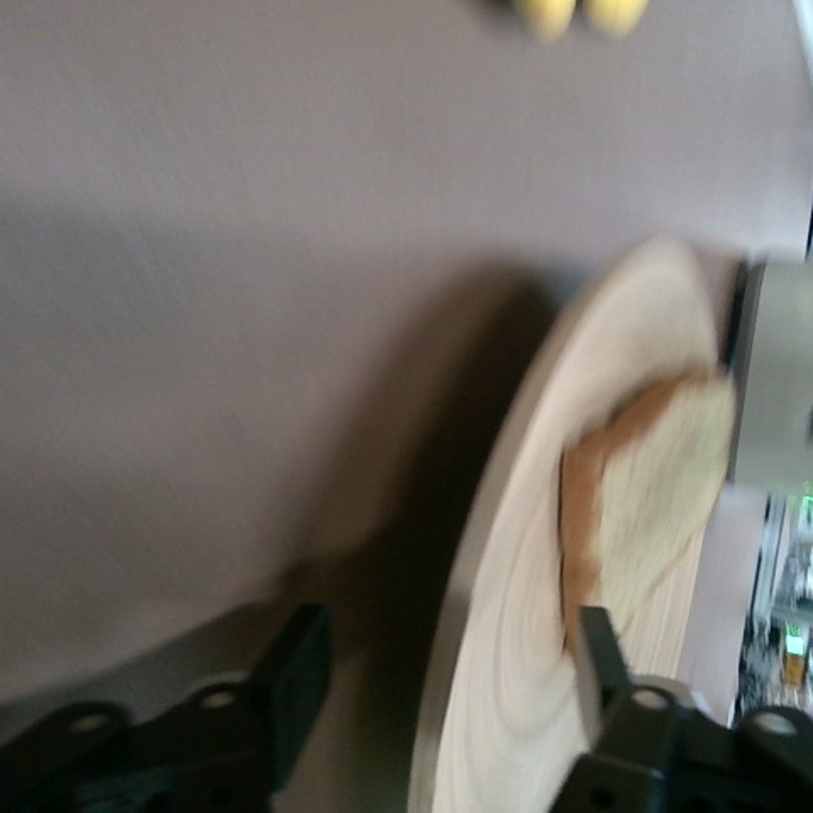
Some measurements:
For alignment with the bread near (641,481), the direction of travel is right.
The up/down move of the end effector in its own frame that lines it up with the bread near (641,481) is 0.022 metres up.
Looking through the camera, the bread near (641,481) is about 0.287 metres away.
